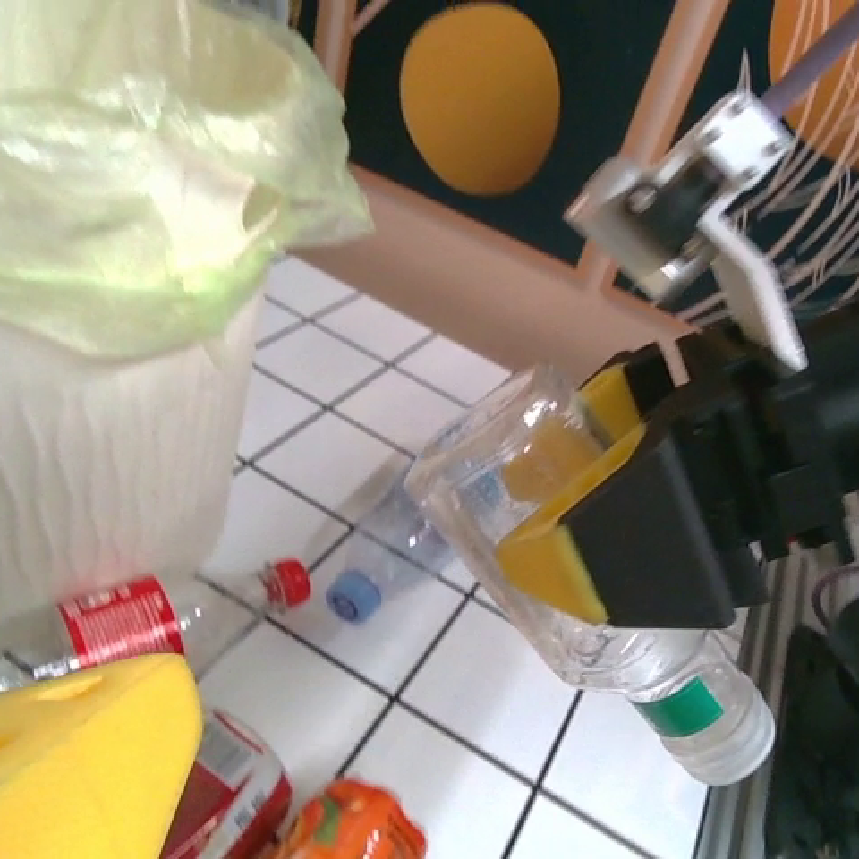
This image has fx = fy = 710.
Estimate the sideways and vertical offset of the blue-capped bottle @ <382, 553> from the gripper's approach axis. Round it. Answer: Move 11 centimeters to the left and 24 centimeters down.
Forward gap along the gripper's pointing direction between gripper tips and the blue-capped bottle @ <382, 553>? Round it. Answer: That'd be 35 centimeters.
